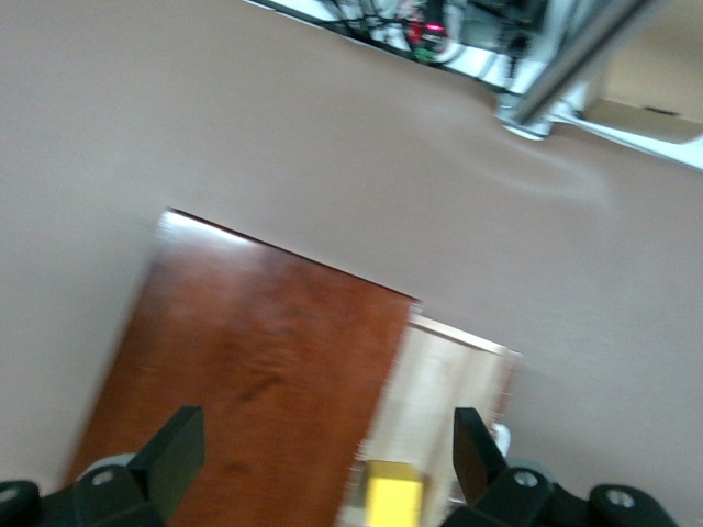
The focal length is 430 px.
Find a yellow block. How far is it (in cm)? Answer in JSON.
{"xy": [393, 491], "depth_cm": 44.2}
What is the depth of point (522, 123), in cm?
62.0
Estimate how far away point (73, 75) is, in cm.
63.6
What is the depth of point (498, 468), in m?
0.113
